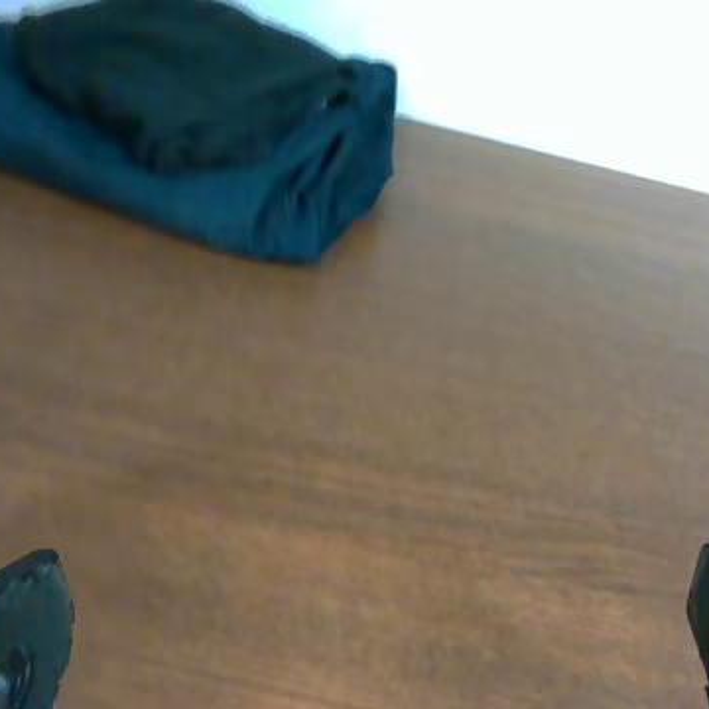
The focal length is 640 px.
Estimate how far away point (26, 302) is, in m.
0.300
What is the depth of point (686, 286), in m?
0.433
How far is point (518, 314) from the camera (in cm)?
37.1
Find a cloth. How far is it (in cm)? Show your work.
Pixel: (190, 77)
Opposite edges: (36, 85), (355, 85)
Size in pixels = 355 - 36 = 319 px
Physical size ≈ 19.2 cm
Distance from the camera = focal length * physical size / size in pixels = 640 * 19.2 / 319 = 38.5 cm
